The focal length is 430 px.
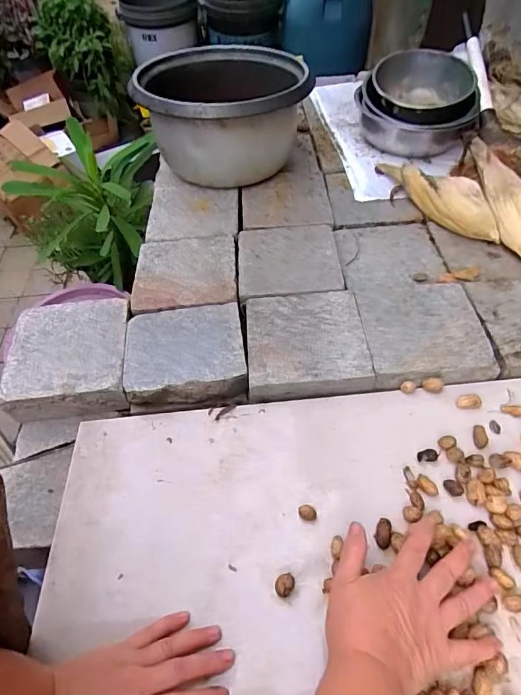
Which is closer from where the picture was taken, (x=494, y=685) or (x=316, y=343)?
(x=494, y=685)

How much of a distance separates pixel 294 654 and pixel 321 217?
573 millimetres

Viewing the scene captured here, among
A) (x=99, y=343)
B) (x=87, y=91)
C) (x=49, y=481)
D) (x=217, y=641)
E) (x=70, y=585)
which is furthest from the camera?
(x=87, y=91)

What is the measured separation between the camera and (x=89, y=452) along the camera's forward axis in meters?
0.49

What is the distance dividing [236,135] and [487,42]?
0.69 meters

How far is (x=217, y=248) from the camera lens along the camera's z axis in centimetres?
65.0

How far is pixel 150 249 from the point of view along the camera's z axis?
0.65 meters

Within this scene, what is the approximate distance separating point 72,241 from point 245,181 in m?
0.53

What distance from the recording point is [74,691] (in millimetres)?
319

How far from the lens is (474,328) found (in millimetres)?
536

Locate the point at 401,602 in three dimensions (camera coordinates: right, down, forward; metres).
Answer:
(0.105, 0.190, 0.322)

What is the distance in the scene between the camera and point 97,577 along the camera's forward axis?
40.7 centimetres

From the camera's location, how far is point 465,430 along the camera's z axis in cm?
46.4

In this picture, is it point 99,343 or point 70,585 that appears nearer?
point 70,585

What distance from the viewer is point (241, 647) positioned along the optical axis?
1.192ft

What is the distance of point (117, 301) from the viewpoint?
0.58 meters

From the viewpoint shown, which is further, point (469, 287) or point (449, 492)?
point (469, 287)

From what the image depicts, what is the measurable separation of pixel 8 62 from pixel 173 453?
2083mm

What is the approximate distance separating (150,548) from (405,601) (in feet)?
0.78

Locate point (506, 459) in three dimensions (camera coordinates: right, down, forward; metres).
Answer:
(0.247, 0.113, 0.435)

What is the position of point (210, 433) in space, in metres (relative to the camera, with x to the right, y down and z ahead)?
(-0.057, 0.098, 0.493)

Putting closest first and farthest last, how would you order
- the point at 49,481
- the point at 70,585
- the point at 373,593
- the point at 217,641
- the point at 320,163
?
1. the point at 373,593
2. the point at 217,641
3. the point at 70,585
4. the point at 49,481
5. the point at 320,163

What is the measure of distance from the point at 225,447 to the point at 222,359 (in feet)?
0.35
